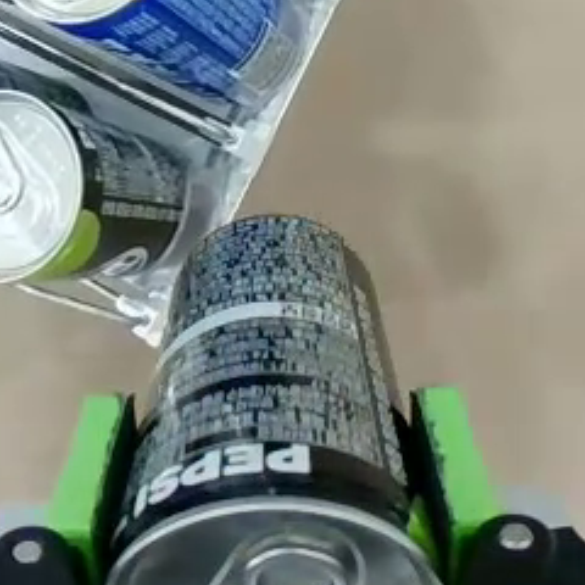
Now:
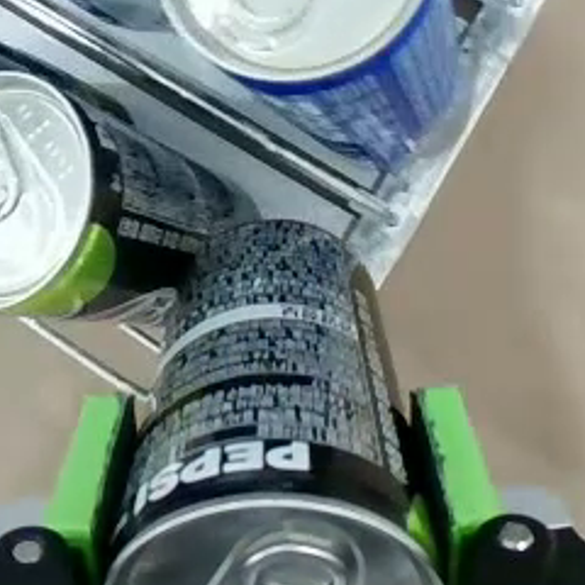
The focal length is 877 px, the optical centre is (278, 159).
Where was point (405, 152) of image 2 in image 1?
[234, 82]
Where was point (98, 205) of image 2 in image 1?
moved
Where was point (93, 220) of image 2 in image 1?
moved
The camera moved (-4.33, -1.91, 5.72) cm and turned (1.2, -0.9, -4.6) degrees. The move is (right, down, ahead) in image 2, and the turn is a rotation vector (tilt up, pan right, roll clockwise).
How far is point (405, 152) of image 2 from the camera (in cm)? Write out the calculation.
Match in image 1: (234, 82)
Lens distortion: small
Without the rotation = (234, 82) rotated by (-1.2, 0.9, 4.6) degrees = (253, 98)
Parallax in x = 253 - 405 = -152 px
Pixels from centre = 253 - 278 = -25 px
Depth = (focal length * move right - pixels from centre * move ahead) / parallax = (877 * (-4.33) - (-25) * 5.72) / (-152) = (-3797.41 - (-143)) / (-152) = -3654.41 / (-152) = 24.0 cm
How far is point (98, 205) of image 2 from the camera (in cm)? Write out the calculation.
Match in image 1: it moved, so can't triangulate
Depth: about 18.2 cm
